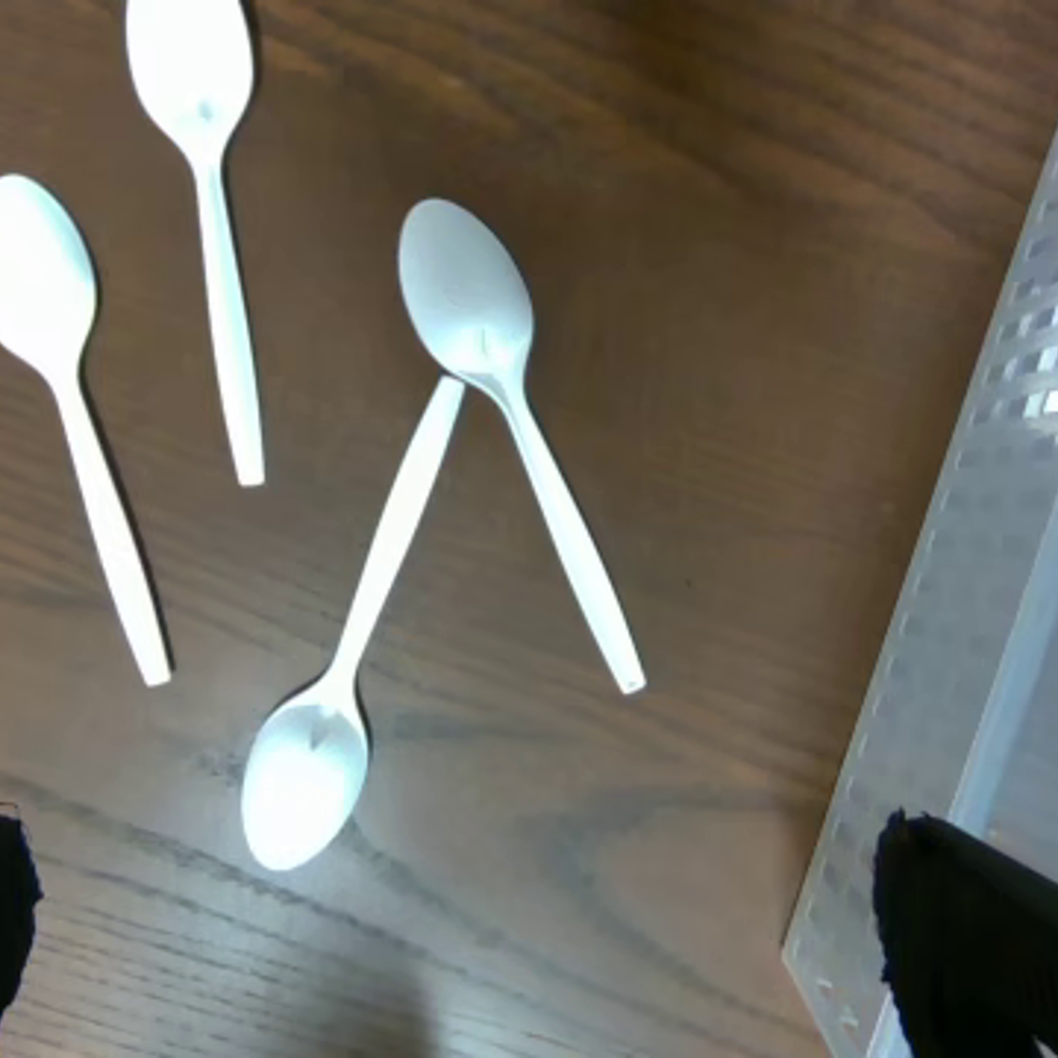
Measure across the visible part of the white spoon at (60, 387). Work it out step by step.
Actual size: about 13.9 cm
Edges: (8, 178), (115, 606)
Size in the image = sqrt((115 - 8)^2 + (606 - 178)^2) = 441 px
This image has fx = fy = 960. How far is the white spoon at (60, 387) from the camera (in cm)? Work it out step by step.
Depth = focal length * actual size / size in the image = 960 * 13.9 / 441 = 30.3 cm
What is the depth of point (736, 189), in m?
0.301
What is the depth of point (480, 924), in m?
0.310
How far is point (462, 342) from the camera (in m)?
0.299
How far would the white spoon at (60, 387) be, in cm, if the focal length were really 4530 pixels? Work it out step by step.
Depth = focal length * actual size / size in the image = 4530 * 13.9 / 441 = 142.8 cm
